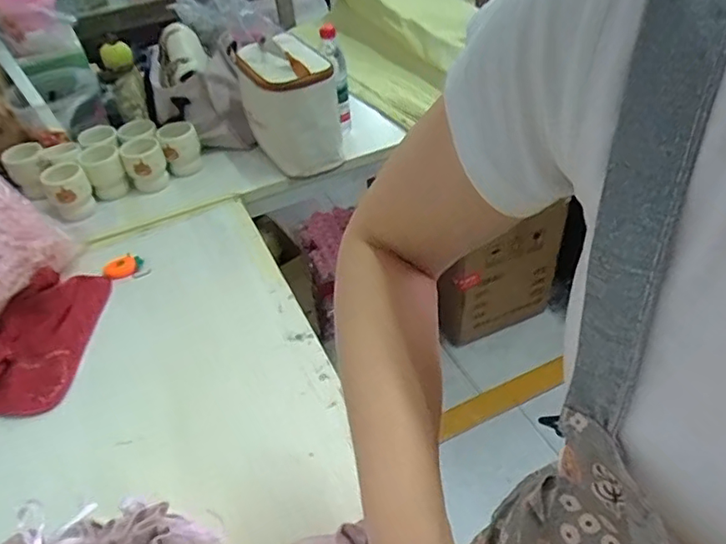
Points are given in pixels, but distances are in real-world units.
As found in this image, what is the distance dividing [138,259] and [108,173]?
0.211 m

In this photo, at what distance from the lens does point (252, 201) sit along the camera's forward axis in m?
1.093

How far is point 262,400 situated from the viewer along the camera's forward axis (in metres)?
0.737

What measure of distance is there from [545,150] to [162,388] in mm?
627

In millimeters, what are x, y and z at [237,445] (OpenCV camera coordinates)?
(-156, 217, 705)

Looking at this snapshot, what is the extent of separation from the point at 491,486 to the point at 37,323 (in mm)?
1088

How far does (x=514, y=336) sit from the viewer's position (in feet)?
5.444

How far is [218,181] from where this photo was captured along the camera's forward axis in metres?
1.181

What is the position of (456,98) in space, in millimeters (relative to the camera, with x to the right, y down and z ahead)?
(47, -88, 286)

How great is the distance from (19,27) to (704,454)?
1.522 m

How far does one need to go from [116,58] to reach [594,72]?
3.488ft

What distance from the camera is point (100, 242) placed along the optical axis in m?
1.010

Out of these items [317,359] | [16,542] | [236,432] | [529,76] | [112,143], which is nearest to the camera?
[529,76]

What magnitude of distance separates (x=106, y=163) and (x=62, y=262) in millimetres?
232

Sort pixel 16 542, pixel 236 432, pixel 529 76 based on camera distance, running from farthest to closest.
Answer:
pixel 236 432
pixel 16 542
pixel 529 76

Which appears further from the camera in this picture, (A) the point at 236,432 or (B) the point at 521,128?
(A) the point at 236,432

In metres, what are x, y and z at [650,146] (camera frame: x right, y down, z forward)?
(0.102, -0.045, 0.201)

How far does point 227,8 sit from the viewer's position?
1.293m

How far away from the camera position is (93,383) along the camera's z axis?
2.445ft

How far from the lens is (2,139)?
1116mm

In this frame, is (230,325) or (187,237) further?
(187,237)

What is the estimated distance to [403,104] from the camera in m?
1.248

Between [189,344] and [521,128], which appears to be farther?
[189,344]
